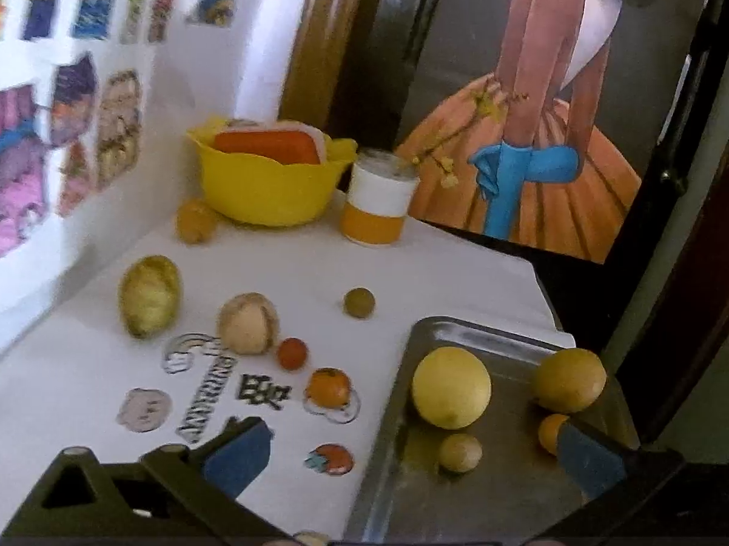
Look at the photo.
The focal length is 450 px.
### Before I do anything, I need to know how wide the small orange fruit at (x=330, y=388) is. Give it in centimetres. Number only.
3.1

### Tell me how far into the scene the yellow bowl sits, measured from the camera. Give it in centimetres. Number only.
45.6

### Camera distance of the small tan fruit at (x=249, y=317)? Give it in centimetres. Number only.
31.2

